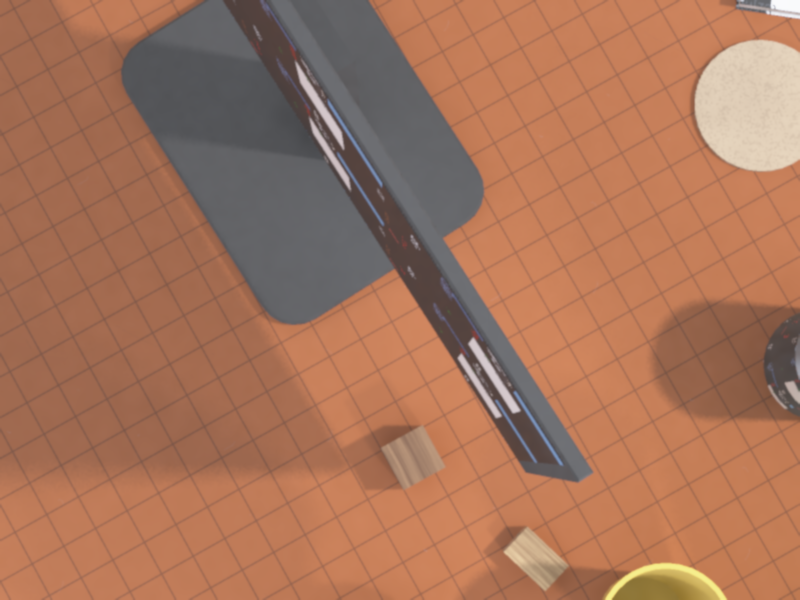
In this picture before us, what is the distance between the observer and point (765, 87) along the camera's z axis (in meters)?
1.30

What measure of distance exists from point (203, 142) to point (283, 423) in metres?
0.19

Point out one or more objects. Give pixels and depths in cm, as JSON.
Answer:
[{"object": "block", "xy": [535, 558], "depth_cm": 126.4}, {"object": "monitor", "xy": [303, 201], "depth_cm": 128.8}]

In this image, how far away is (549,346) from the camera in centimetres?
129.2

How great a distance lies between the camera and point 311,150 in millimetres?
1291

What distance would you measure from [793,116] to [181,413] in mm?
454

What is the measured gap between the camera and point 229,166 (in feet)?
4.23

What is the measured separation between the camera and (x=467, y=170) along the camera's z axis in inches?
50.80

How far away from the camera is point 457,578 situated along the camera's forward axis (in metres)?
1.28

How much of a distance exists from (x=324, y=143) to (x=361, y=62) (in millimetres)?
246

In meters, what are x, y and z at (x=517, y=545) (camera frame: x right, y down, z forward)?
(0.076, 0.160, 1.264)

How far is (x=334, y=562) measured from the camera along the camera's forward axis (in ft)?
4.20

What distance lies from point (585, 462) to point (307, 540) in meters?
0.48

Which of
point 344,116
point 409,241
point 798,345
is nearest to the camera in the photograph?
point 344,116

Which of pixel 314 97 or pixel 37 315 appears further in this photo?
pixel 37 315

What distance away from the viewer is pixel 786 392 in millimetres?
1239

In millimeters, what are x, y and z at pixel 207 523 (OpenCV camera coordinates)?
(-127, 147, 1282)

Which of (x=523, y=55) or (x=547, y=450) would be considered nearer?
(x=547, y=450)
